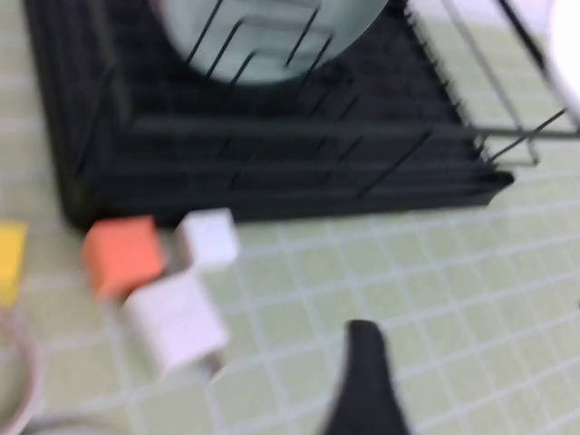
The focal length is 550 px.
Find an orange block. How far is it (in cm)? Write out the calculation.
Position in the image: (121, 248)
Edges: (85, 265), (158, 244)
Span in the image = √((158 − 85)² + (265 − 244)²) = 76 px
Physical span ≈ 4.8 cm
Distance = focal length × physical span / span in the image = 550 × 4.8 / 76 = 34.7 cm
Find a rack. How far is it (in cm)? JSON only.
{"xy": [372, 131], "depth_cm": 34.9}
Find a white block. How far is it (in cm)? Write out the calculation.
Position in the image: (172, 312)
Edges: (155, 281), (198, 360)
Span in the image = √((198 − 155)² + (360 − 281)²) = 90 px
Physical span ≈ 5.5 cm
Distance = focal length × physical span / span in the image = 550 × 5.5 / 90 = 33.6 cm
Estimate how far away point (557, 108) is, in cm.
74.9
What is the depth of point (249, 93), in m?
0.479
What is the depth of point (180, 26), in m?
0.402
